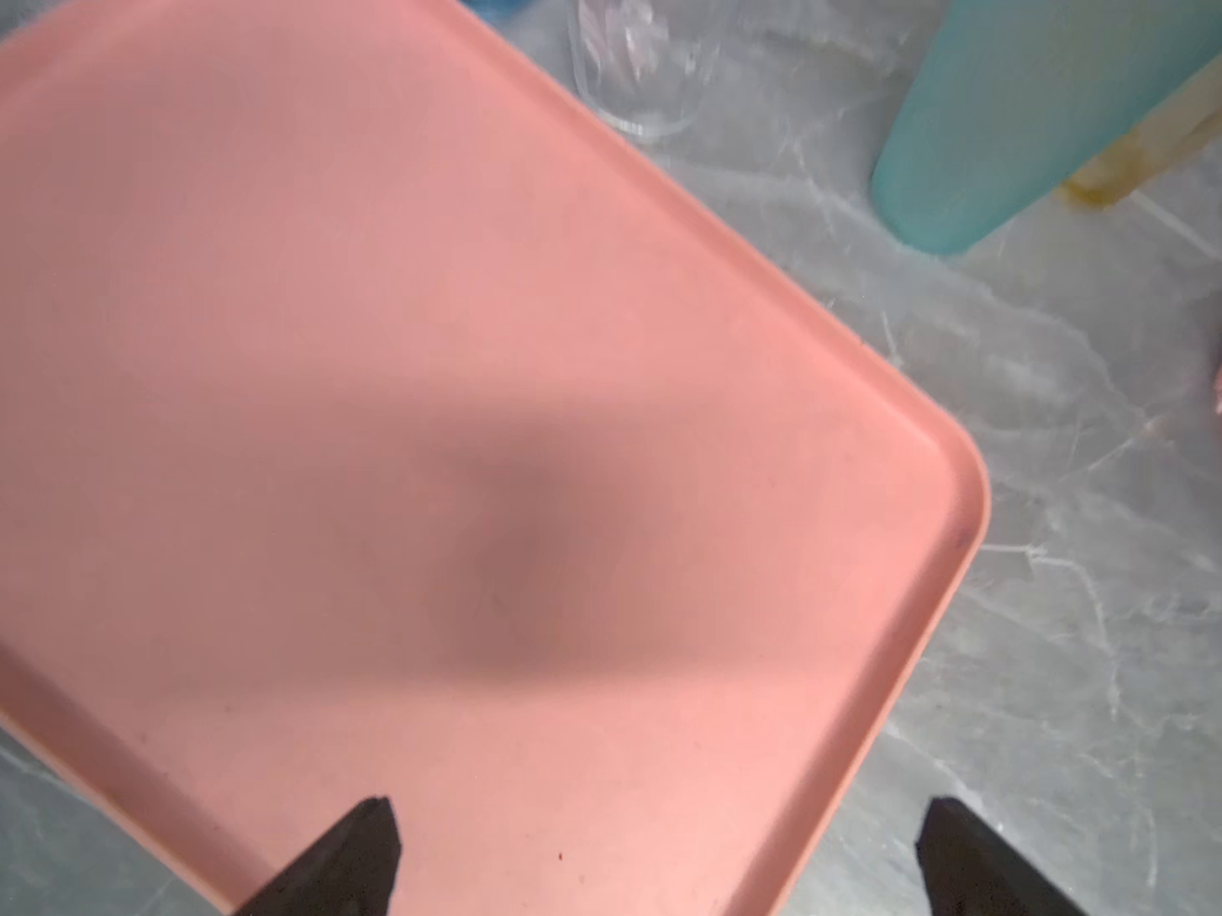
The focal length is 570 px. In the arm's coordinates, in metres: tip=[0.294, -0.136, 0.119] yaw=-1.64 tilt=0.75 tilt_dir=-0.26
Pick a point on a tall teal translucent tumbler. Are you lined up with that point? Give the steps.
Tall teal translucent tumbler: at (1042, 75)
Going straight down, the gripper lands at: (620, 747)
Error right in the image ~ 0.120 m
Error up in the image ~ 0.190 m
Image right, in the arm's axes = (cos(yaw), sin(yaw)) = (cos(-1.64), sin(-1.64)) = (-0.069, -0.998)
Image up, in the arm's axes = (-sin(yaw), cos(yaw)) = (0.998, -0.069)
Move = error right * image right + error up * image up = 0.120 * (-0.069, -0.998) + 0.190 * (0.998, -0.069) = (0.181, -0.133) m
Goal = tip + move = (0.294, -0.136) + (0.181, -0.133) = (0.475, -0.269) m
Length of the move = sqrt(0.181**2 + (-0.133)**2) = 0.225 m
Lined up (within 0.02 m)? 0.225 >= 0.02, so no
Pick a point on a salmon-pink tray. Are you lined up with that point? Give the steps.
Salmon-pink tray: at (408, 481)
Going straight down, the gripper lands at: (620, 747)
Error right in the image ~ -0.077 m
Error up in the image ~ 0.086 m
Image right, in the arm's axes = (cos(yaw), sin(yaw)) = (cos(-1.64), sin(-1.64)) = (-0.069, -0.998)
Image up, in the arm's axes = (-sin(yaw), cos(yaw)) = (0.998, -0.069)
Move = error right * image right + error up * image up = -0.077 * (-0.069, -0.998) + 0.086 * (0.998, -0.069) = (0.091, 0.071) m
Goal = tip + move = (0.294, -0.136) + (0.091, 0.071) = (0.385, -0.065) m
Length of the move = sqrt(0.091**2 + 0.071**2) = 0.115 m
Lined up (within 0.02 m)? 0.115 >= 0.02, so no
